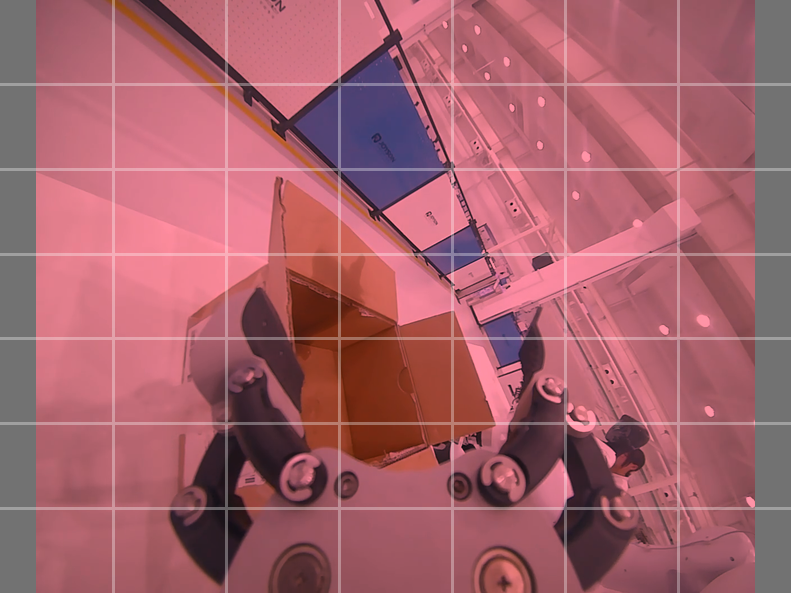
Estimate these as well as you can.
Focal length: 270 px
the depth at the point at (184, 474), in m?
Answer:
0.27
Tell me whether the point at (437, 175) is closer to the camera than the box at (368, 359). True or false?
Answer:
False.
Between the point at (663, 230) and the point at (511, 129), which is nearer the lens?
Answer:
point at (663, 230)
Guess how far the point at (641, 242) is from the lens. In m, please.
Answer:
4.75
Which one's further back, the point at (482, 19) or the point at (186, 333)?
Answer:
point at (482, 19)
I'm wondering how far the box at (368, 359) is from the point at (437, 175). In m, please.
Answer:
2.99
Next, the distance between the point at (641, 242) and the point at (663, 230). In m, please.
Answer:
0.46
